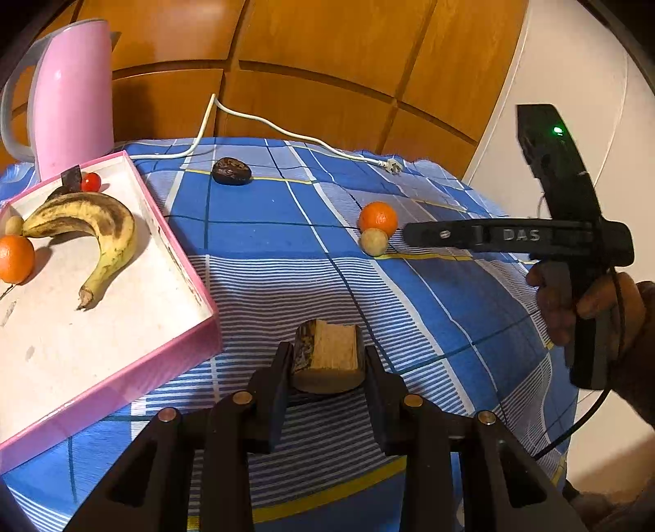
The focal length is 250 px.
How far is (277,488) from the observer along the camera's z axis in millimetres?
74

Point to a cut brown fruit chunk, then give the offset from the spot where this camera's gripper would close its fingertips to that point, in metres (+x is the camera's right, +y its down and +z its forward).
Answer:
(328, 355), offset (0.001, -0.006, -0.032)

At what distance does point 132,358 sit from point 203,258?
8.4 centimetres

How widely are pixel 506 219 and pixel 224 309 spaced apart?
166 mm

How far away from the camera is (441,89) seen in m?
0.461

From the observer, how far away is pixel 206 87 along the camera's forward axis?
12.65 inches

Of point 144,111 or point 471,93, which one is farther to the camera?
point 471,93

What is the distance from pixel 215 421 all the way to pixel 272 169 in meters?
0.329

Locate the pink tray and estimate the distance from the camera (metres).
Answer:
(180, 262), 0.110 metres

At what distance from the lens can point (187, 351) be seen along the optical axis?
0.088 metres

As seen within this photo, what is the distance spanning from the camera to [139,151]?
266 mm

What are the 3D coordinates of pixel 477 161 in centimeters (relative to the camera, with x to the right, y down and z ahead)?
(51.8, -42.0, 66.5)

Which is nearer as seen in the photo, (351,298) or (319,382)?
(319,382)

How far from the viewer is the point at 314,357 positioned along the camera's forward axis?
97 mm

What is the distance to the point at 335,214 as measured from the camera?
0.262 metres

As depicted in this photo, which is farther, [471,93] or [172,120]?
[471,93]

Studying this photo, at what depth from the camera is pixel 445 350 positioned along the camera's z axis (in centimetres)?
15.3

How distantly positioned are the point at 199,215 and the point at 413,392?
0.675 feet

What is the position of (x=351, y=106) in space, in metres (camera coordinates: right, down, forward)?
(0.058, -0.398, 0.454)
